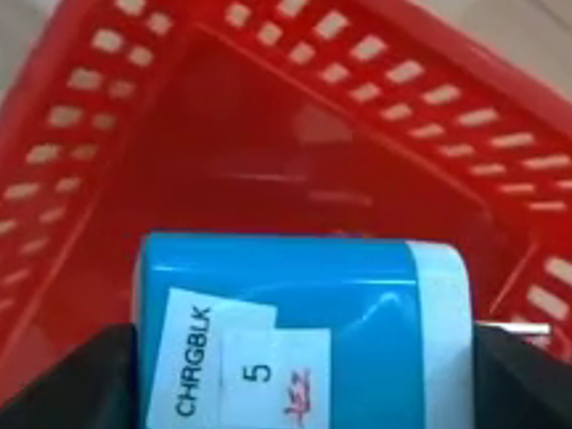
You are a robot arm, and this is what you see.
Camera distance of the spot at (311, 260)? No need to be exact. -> Around 10 cm
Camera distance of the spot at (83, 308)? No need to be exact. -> Around 18 cm
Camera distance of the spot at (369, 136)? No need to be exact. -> Around 18 cm
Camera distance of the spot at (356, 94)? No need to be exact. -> Around 17 cm
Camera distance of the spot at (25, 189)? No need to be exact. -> Around 14 cm
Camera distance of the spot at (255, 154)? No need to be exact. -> Around 18 cm
